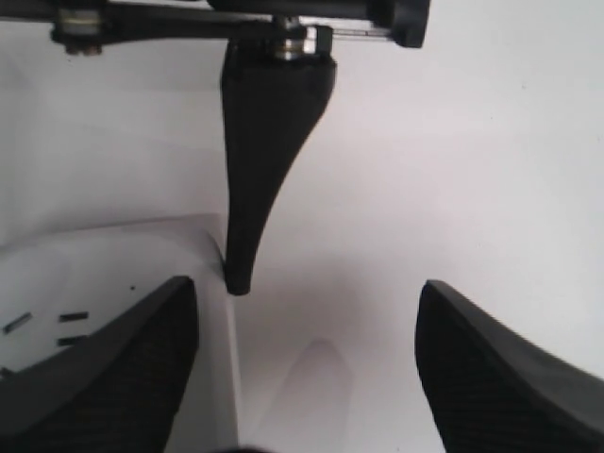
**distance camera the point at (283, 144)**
10.3 cm

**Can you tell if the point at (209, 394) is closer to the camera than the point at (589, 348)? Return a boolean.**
True

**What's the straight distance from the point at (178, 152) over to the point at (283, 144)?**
7.8 cm

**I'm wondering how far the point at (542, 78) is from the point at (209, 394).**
17.6 cm

